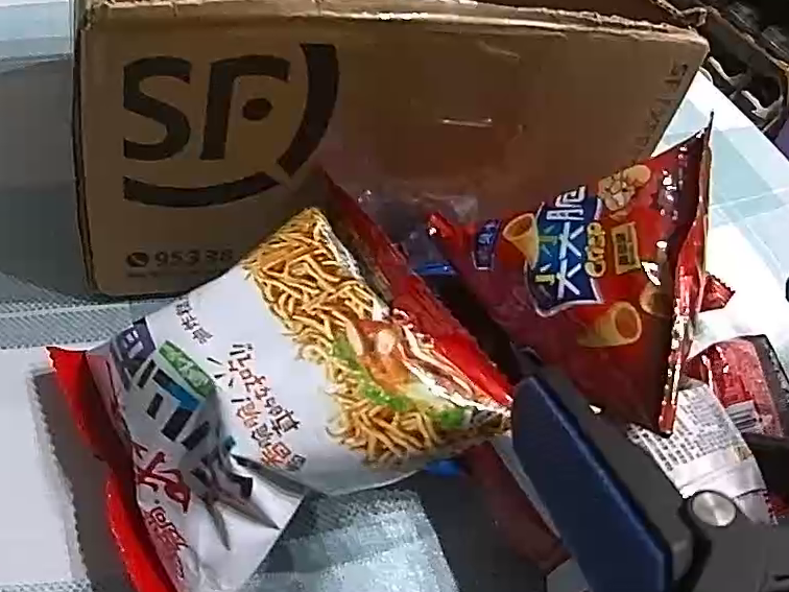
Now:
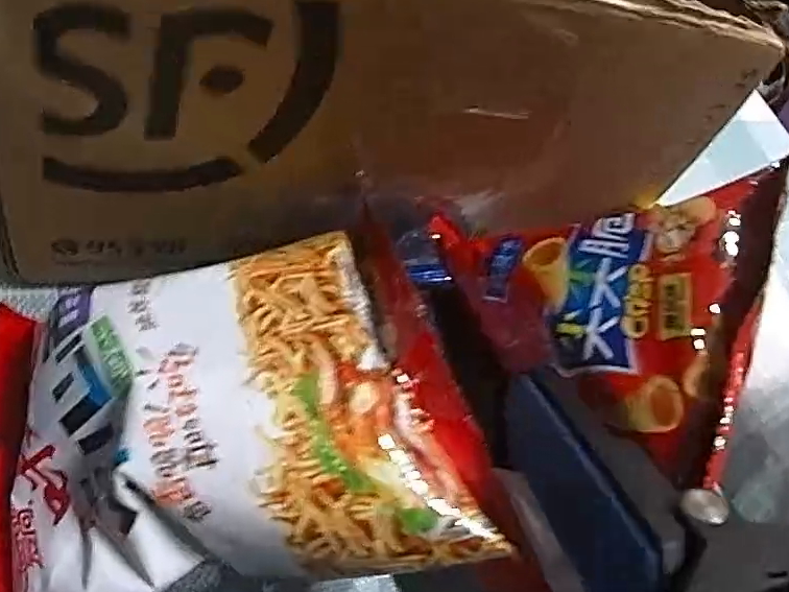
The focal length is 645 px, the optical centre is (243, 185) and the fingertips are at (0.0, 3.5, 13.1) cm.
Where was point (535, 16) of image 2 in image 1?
[483, 42]
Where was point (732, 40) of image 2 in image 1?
[654, 43]
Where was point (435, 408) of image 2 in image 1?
[434, 330]
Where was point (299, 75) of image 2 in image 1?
[310, 102]
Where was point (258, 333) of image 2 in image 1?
[289, 315]
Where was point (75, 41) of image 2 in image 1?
[152, 84]
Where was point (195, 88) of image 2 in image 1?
[238, 116]
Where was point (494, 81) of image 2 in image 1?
[459, 97]
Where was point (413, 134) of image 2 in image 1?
[402, 144]
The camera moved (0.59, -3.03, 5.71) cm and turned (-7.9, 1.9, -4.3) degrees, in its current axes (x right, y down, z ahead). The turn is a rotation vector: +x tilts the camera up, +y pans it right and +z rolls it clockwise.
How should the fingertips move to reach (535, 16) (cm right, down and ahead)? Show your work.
Same point in image 1: (483, 42)
Lens distortion: too large to triangulate
Depth: about 15.2 cm
Right of the camera: about 7.6 cm
Down from the camera: about -4.4 cm
From the fingertips = (right, down, depth) - fingertips = (7.6, -4.4, 15.2) - (0.0, 3.5, 13.1) = (7.6, -7.9, 2.1) cm
If I closed now, would that point be between the fingertips? no
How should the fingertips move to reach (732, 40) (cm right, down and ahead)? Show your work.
Same point in image 1: (654, 43)
Lens distortion: too large to triangulate
Depth: about 16.9 cm
Right of the camera: about 16.7 cm
Down from the camera: about -4.9 cm
From the fingertips = (right, down, depth) - fingertips = (16.7, -4.9, 16.9) - (0.0, 3.5, 13.1) = (16.7, -8.4, 3.8) cm
If I closed now, would that point be between the fingertips? no
